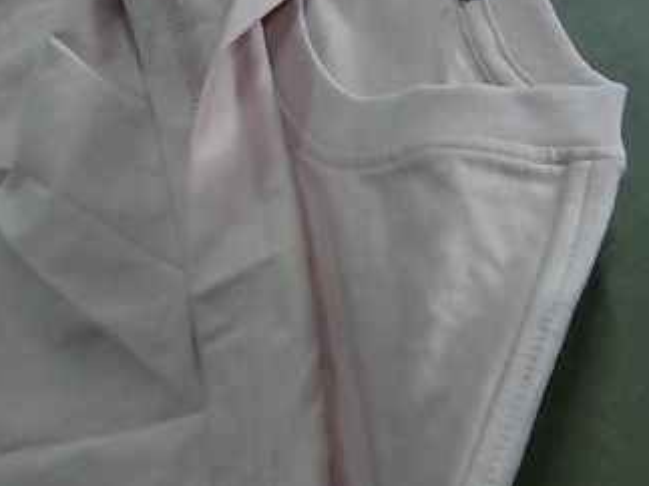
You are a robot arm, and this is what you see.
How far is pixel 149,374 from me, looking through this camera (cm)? 25.8
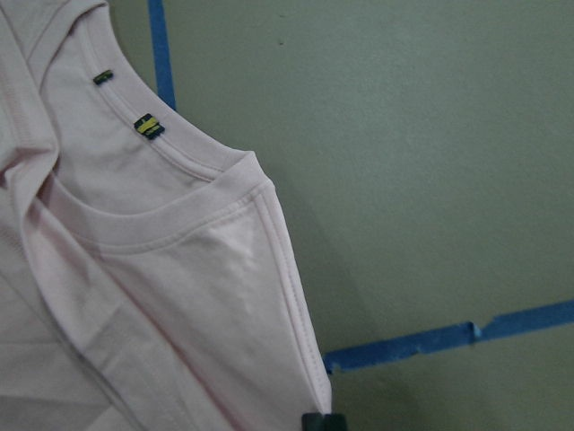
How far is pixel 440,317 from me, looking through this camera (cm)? 21.3
